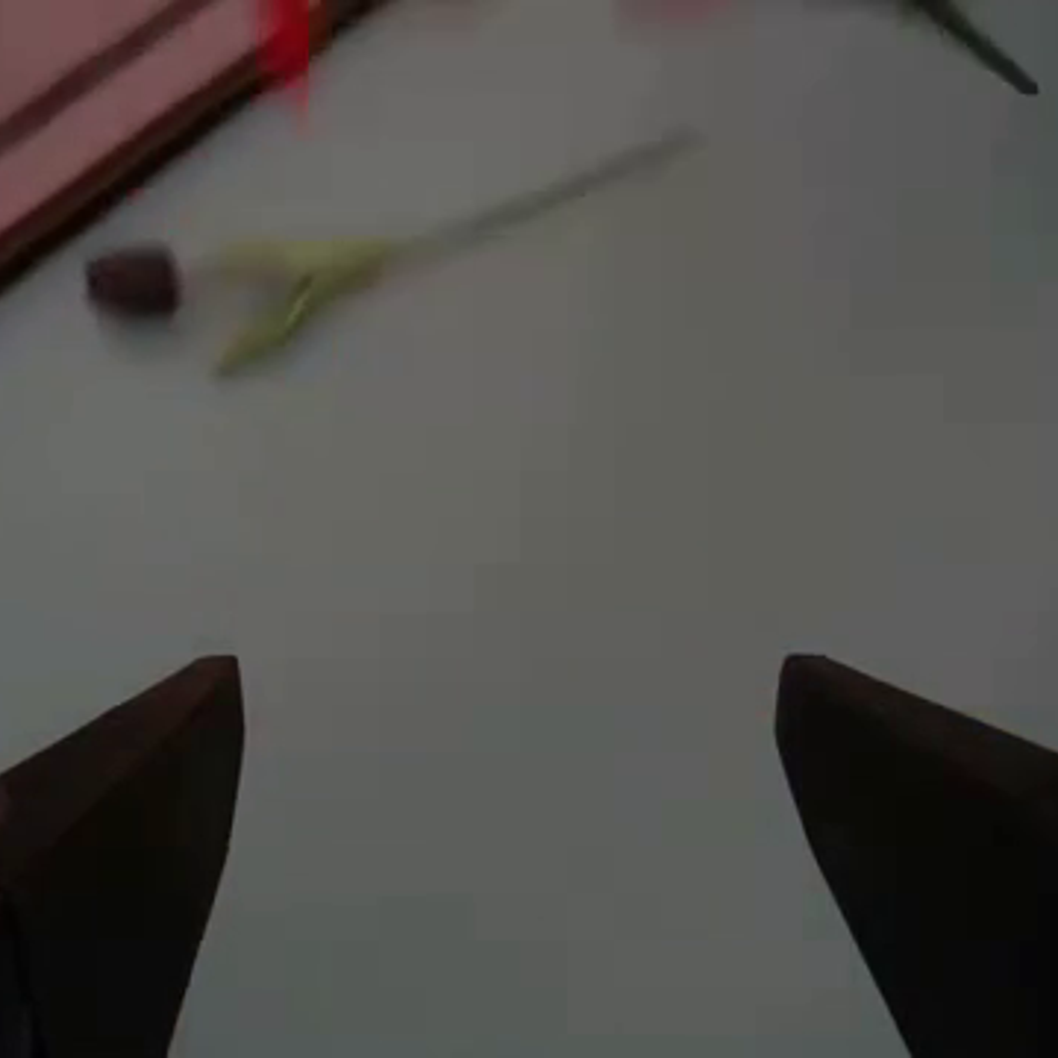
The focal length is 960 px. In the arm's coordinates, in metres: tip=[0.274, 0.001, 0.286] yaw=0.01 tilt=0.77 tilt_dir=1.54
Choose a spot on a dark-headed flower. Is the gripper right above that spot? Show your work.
Dark-headed flower: at (139, 280)
Where the gripper would land: (437, 890)
Offset right in the picture ≈ -0.144 m
Offset up in the picture ≈ 0.275 m
Picture right, in the arm's axes = (cos(yaw), sin(yaw)) = (cos(0.01), sin(0.01)) = (1.000, 0.010)
Picture up, in the arm's axes = (-sin(yaw), cos(yaw)) = (-0.010, 1.000)
Move = offset right · picture right + offset up · picture up = -0.144 · (1.000, 0.010) + 0.275 · (-0.010, 1.000) = (-0.147, 0.274) m
New position = tip + move = (0.274, 0.001) + (-0.147, 0.274) = (0.127, 0.275) m
Length of the move = √((-0.147)² + 0.274²) = 0.311 m
Lined up (within 0.02 m)? 0.311 ≥ 0.02, so no
